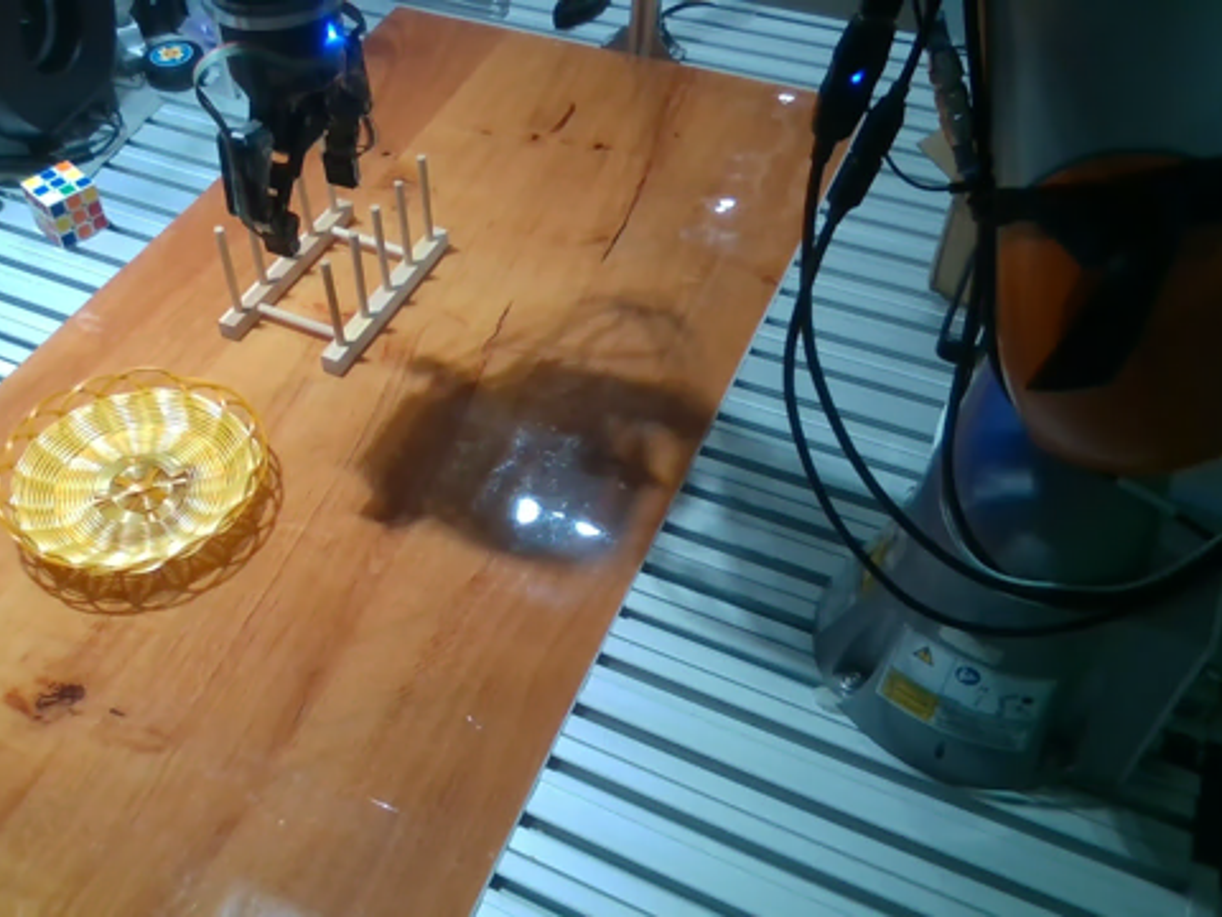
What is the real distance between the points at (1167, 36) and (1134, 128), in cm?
3.4
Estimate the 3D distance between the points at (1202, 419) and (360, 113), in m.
0.564
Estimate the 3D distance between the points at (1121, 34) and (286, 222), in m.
0.502
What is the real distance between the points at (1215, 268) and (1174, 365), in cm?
4.0
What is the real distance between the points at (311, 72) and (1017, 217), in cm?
41.7
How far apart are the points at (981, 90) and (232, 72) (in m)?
0.437
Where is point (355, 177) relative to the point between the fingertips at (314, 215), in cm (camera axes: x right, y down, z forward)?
2.8, -3.1, 1.5
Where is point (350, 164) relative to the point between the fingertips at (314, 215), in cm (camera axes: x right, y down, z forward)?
2.5, -3.8, 0.8
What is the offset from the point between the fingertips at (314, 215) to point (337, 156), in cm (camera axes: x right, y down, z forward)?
1.5, -4.4, 0.9
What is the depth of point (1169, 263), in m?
0.453
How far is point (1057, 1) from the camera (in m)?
0.442
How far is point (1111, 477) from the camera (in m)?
0.498
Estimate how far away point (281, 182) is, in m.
0.760
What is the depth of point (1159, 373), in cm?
46.8
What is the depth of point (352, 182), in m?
0.853
